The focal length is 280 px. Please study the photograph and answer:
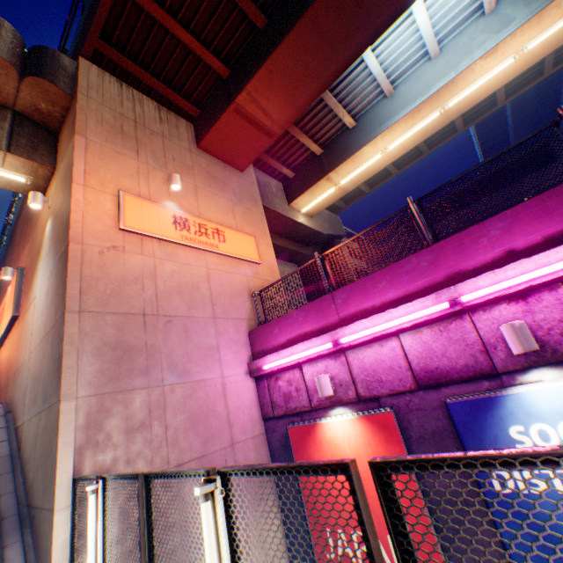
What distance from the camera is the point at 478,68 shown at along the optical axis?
965 centimetres

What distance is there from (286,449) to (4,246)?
21.0m

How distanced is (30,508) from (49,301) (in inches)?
150

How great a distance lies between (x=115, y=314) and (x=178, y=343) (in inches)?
56.6

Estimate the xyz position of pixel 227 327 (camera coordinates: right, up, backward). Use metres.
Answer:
(-1.47, -1.25, -7.62)

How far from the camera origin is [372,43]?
26.7 ft

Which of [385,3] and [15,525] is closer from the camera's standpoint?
[15,525]

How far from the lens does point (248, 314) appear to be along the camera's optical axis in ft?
27.6

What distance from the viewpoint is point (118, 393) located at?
16.9 ft

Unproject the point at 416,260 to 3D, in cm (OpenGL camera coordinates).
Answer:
(254, 39, -529)

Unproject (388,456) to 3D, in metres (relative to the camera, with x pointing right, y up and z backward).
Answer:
(0.53, -0.86, -1.39)

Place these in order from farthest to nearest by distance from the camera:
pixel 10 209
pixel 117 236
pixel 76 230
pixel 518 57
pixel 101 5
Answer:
1. pixel 10 209
2. pixel 518 57
3. pixel 101 5
4. pixel 117 236
5. pixel 76 230

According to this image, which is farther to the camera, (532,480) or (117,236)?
(117,236)

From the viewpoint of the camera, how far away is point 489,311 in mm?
4414

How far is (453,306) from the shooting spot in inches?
181

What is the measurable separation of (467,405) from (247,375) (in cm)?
492

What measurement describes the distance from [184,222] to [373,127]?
878 cm

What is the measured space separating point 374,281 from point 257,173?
9.50m

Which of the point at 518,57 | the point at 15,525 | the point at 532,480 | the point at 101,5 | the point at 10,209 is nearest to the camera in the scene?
the point at 532,480

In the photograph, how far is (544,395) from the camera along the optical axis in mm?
3814

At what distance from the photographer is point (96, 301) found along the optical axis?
5.52 metres

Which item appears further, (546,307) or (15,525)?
(15,525)

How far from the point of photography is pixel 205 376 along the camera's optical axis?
6.55 metres
